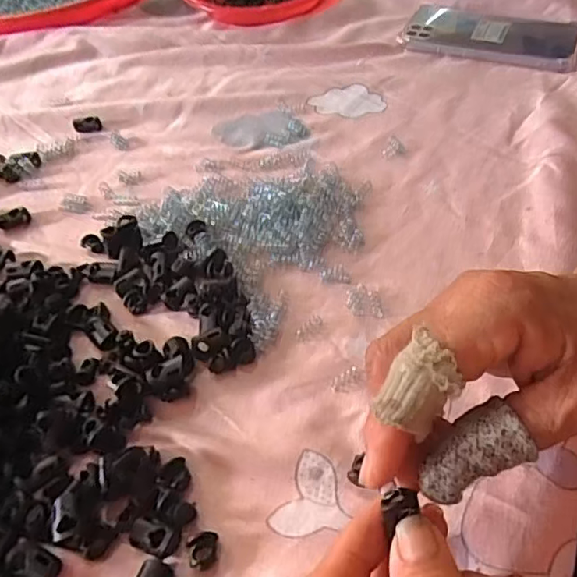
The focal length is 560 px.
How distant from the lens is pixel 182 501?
0.28 m

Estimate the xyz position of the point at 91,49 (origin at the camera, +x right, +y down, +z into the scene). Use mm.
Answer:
(-192, -242, 594)

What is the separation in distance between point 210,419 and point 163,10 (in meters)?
0.50

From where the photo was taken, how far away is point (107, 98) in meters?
0.53

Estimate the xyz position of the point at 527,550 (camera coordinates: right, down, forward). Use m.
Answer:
(0.101, 0.110, 0.230)

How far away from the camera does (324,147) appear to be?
0.42m

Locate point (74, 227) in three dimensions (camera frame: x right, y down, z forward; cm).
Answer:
(-14.3, -4.4, 42.0)

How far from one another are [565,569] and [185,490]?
0.568ft

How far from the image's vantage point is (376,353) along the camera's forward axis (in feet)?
0.71

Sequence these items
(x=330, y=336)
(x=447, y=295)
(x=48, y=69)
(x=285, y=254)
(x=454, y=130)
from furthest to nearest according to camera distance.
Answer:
(x=48, y=69), (x=454, y=130), (x=285, y=254), (x=330, y=336), (x=447, y=295)

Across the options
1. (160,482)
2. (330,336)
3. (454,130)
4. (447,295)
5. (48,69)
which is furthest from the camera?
(48,69)

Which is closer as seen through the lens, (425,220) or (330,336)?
(330,336)

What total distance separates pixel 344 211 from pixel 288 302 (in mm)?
78

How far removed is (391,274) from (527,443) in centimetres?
16.5

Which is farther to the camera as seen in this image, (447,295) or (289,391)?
(289,391)

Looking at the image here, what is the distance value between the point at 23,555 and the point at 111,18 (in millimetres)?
544

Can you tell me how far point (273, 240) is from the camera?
36.4cm

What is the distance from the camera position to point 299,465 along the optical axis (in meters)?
0.28

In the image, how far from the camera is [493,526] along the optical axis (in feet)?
0.78

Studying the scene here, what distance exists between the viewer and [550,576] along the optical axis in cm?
22.6

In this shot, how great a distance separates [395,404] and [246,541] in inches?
4.57

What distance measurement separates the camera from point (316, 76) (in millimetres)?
494

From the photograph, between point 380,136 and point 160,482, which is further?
point 380,136
